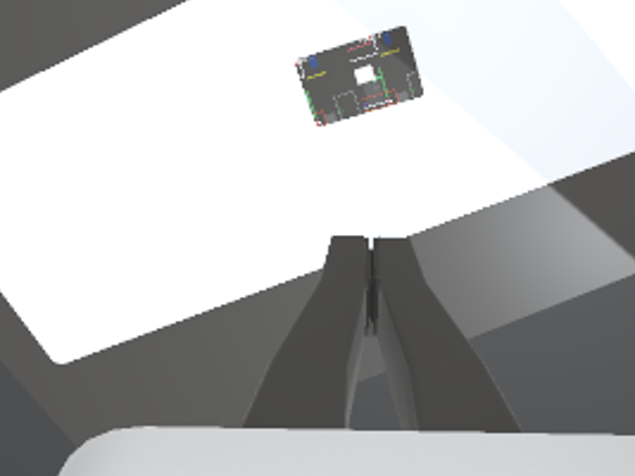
### How distant is the card at (360, 77) from pixel (120, 381) (metres)? Tell me briefly.
0.37 m

### Pixel (34, 153) from pixel (524, 248), distance (metres)? Tell me briefly.
About 0.41 m.

### ok so the card at (360, 77) and pixel (29, 217), which one is further away from the camera in this shot
Tell me briefly.
pixel (29, 217)

### Work out how far pixel (63, 286) is from the camera's viewpoint. (in metres) Tell me briefly.
0.52 m from the camera.

### Am I right that pixel (296, 10) is closer to the camera than pixel (120, 381), or not?
yes

### Checking: how far is pixel (29, 217) from pixel (63, 286) (metres)? Tell me briefly.
roughly 0.07 m

### dist pixel (296, 10) to pixel (591, 234) (metres)? Tell me briefly.
About 0.29 m apart.

